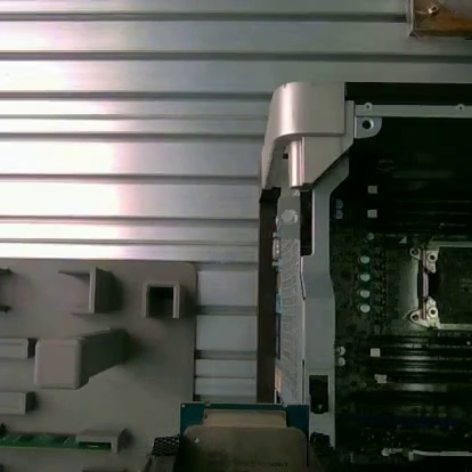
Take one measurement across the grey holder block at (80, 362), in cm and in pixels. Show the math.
Physical size ≈ 2.8 cm
Edges: (76, 338), (84, 384)
Apparent size = √((84 − 76)² + (384 − 338)²) = 47 px
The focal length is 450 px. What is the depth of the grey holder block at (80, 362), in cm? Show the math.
Depth = focal length × physical size / apparent size = 450 × 2.8 / 47 = 26.8 cm
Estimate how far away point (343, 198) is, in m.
0.388
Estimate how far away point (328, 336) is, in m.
0.235
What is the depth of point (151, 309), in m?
0.379
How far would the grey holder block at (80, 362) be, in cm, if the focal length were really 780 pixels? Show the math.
Depth = focal length × physical size / apparent size = 780 × 2.8 / 47 = 46.5 cm
